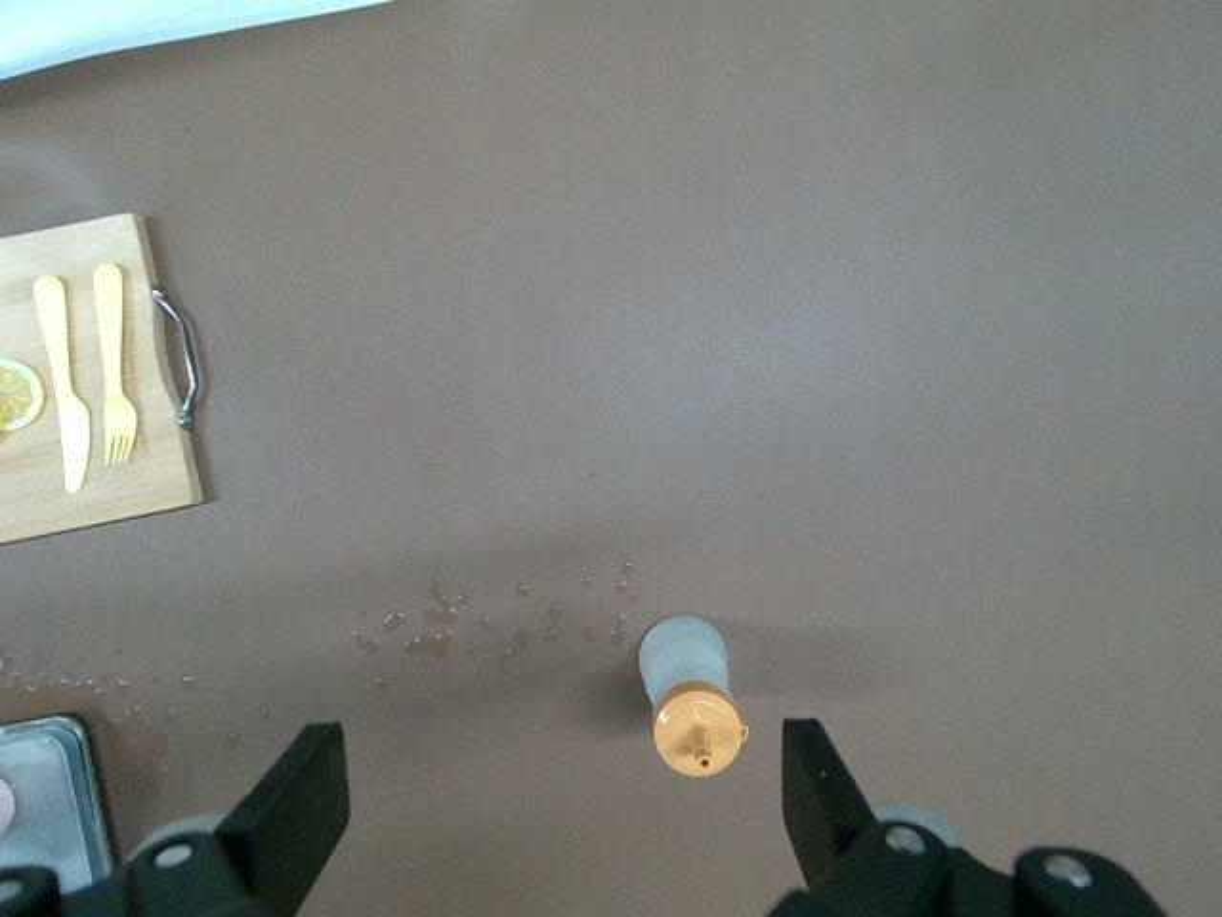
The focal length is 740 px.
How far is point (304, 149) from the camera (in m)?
0.597
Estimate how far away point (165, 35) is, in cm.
58.4
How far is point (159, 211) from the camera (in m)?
0.601
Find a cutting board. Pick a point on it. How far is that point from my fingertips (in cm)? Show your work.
Where the fingertips would meet: pixel (566, 730), depth ≈ 16.4 cm
Cutting board: pixel (159, 478), depth ≈ 59.1 cm
Ahead = object depth − fingertip depth = 59.1 − 16.4 = 42.7 cm
Right of the fingertips ≈ -35.7 cm
Down from the fingertips ≈ -4.6 cm
Distance = √(ahead² + right² + down²) = √(42.7² + (-35.7)² + (-4.6)²) = 55.8 cm
